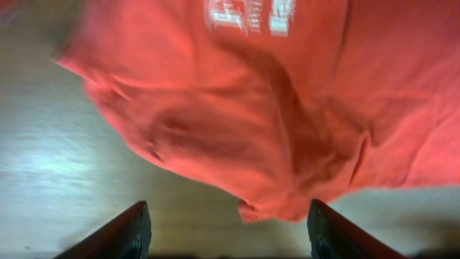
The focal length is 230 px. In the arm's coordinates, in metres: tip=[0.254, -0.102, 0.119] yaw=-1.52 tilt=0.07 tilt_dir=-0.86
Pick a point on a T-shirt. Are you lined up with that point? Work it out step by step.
T-shirt: pixel (284, 98)
Going straight down, the gripper lands at: (222, 109)
Offset right in the image ~ 0.058 m
Offset up in the image ~ 0.010 m
Image right, in the arm's axes = (cos(yaw), sin(yaw)) = (cos(-1.52), sin(-1.52)) = (0.051, -0.999)
Image up, in the arm's axes = (-sin(yaw), cos(yaw)) = (0.999, 0.051)
Move = offset right * image right + offset up * image up = 0.058 * (0.051, -0.999) + 0.010 * (0.999, 0.051) = (0.013, -0.057) m
Target = tip + move = (0.254, -0.102) + (0.013, -0.057) = (0.267, -0.159) m
Length of the move = sqrt(0.013**2 + (-0.057)**2) = 0.058 m
Lined up (within 0.02 m)? 0.058 >= 0.02, so no
